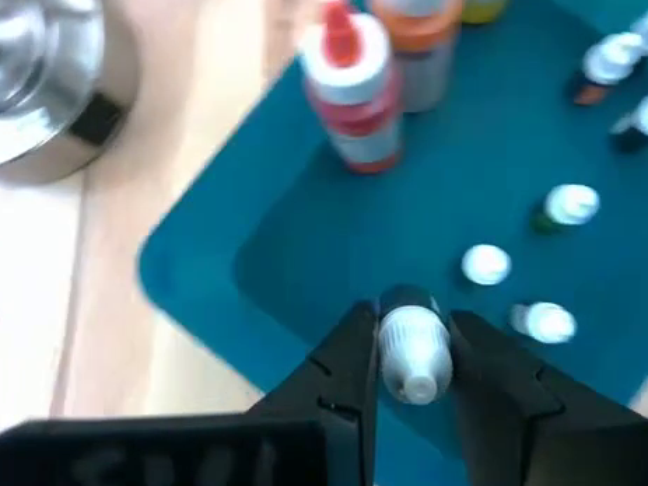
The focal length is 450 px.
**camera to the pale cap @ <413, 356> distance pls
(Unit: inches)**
About 3.6 inches

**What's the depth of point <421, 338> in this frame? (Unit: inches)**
About 3.7 inches

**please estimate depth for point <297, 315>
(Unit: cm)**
About 24.0 centimetres

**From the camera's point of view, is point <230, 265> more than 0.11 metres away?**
Yes

